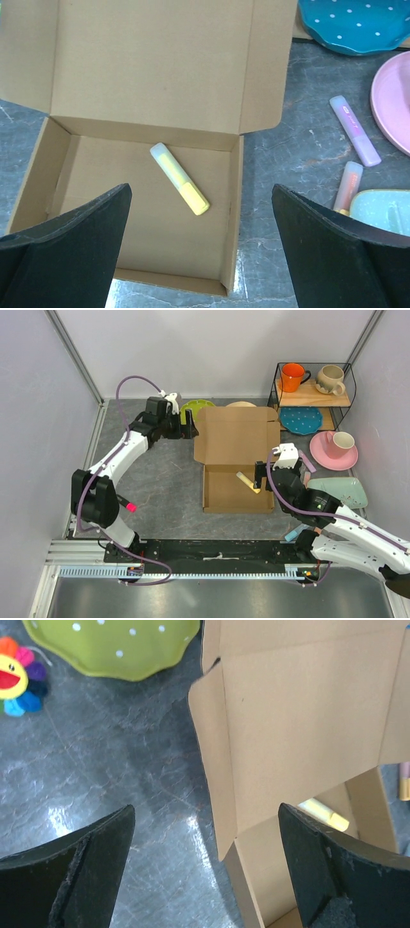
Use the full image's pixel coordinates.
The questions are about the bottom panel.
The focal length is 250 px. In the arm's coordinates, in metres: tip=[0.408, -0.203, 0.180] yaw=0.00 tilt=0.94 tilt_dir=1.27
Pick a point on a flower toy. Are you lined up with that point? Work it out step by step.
Flower toy: pixel (16, 675)
Going straight down, the gripper lands at: (155, 790)
Error right in the image ≈ -0.133 m
Error up in the image ≈ 0.113 m
Image right, in the arm's axes = (cos(yaw), sin(yaw)) = (cos(0.00), sin(0.00)) = (1.000, 0.000)
Image up, in the arm's axes = (-sin(yaw), cos(yaw)) = (0.000, 1.000)
Move = error right × image right + error up × image up = -0.133 × (1.000, 0.000) + 0.113 × (0.000, 1.000) = (-0.133, 0.113) m
New position = tip + move = (0.408, -0.203) + (-0.133, 0.113) = (0.275, -0.090) m
Length of the move = √((-0.133)² + 0.113²) = 0.175 m
Lined up (within 0.02 m)? 0.175 ≥ 0.02, so no
